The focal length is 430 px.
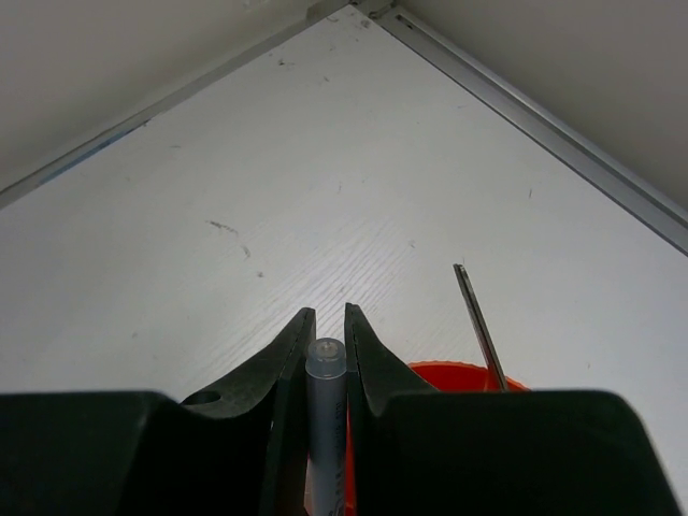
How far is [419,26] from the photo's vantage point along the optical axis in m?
0.445

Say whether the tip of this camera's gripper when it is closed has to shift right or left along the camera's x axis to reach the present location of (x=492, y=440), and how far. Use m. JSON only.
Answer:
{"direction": "right", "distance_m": 0.016}

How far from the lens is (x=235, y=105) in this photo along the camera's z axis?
0.370m

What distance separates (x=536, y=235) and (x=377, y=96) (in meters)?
0.187

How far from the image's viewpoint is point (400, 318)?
0.305 metres

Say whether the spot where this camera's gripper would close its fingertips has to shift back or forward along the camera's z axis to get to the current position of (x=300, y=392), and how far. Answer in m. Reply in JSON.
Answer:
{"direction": "back", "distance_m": 0.054}

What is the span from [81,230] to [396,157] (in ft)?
0.827

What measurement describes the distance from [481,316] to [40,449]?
0.297 m

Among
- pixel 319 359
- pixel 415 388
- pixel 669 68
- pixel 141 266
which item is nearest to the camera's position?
pixel 415 388

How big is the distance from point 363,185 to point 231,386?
0.283 metres

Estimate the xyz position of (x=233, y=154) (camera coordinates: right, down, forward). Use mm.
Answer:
(-92, -88, 349)

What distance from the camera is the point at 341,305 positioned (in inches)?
11.99

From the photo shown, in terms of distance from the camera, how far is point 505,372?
0.295 meters

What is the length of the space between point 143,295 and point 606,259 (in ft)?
1.165

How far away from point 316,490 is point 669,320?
1.061 feet

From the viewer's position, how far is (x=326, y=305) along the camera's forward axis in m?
0.304

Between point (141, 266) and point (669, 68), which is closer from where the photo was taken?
point (141, 266)

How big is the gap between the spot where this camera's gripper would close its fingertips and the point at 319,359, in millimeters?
40

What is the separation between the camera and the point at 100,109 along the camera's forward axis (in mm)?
349

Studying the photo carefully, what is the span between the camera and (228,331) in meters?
0.290

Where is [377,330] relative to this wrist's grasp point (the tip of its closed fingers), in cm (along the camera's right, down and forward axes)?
(2.8, 3.0, 15.0)

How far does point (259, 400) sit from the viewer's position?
70 millimetres

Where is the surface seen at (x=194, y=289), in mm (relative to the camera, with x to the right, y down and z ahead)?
(-107, 20, 300)

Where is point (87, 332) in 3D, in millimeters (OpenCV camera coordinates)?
(-173, 48, 281)

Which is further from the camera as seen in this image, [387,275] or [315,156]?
[315,156]

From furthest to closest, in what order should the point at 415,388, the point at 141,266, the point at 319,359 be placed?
the point at 141,266 → the point at 319,359 → the point at 415,388
